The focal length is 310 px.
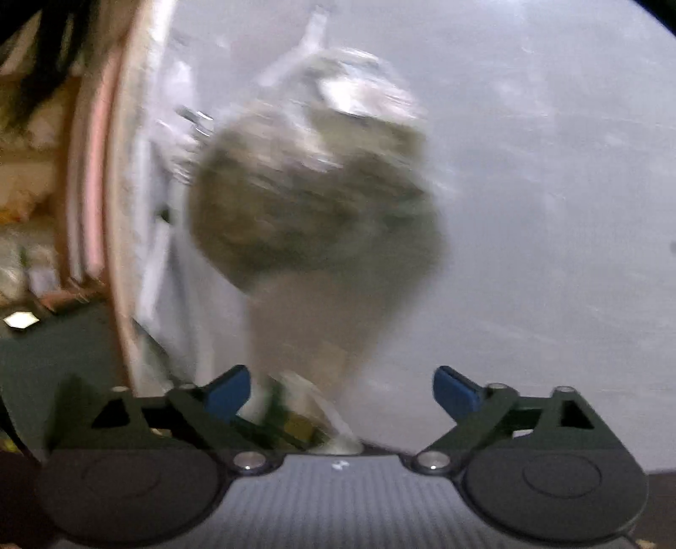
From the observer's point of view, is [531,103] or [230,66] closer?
[531,103]

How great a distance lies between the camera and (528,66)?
0.781 ft

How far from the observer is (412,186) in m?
0.26

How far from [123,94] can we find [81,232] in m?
1.10

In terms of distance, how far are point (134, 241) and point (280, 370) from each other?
1.191 ft

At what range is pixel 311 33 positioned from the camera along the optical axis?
355mm

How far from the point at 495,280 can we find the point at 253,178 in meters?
0.27

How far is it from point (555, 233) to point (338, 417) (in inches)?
15.17

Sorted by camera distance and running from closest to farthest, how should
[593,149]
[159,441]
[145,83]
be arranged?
1. [159,441]
2. [593,149]
3. [145,83]

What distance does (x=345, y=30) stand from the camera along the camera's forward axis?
1.086 ft

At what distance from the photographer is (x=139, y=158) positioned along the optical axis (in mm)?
461

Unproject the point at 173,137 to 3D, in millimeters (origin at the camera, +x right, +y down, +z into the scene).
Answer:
(-265, -246, 401)

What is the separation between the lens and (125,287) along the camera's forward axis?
0.49 m

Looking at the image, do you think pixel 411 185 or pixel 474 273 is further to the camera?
pixel 474 273

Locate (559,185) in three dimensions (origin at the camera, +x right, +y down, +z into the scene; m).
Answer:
(0.228, -0.114, 0.256)

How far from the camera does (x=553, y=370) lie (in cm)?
29.0

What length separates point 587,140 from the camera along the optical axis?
22.7 cm

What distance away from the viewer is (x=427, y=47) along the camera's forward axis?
11.38 inches

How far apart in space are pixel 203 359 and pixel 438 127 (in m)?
0.60

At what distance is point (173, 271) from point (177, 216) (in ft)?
0.36

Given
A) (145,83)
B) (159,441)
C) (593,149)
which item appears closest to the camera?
(159,441)

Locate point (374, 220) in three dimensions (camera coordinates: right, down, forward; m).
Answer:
(0.030, -0.067, 0.279)
